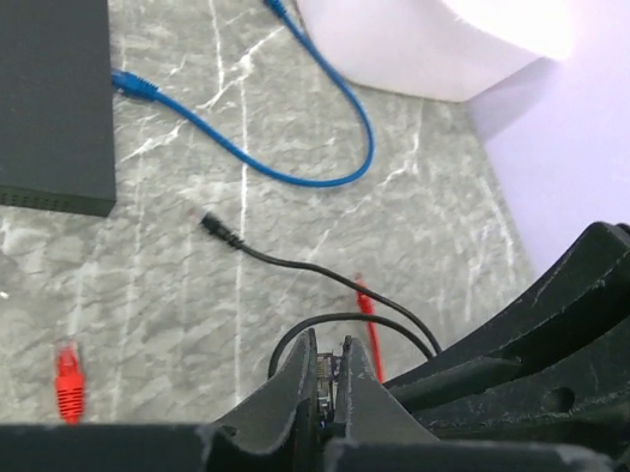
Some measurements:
<question>What is the distance between the camera and the red plug seen at 70,382, in cm? Format: JSON</question>
<answer>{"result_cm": 25.4}</answer>
<question>Could you tell me how far to the left or right the red plug seen at 70,382 is from the fingers, in cm? Format: JSON Positive means right.</question>
<answer>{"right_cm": -15.0}</answer>
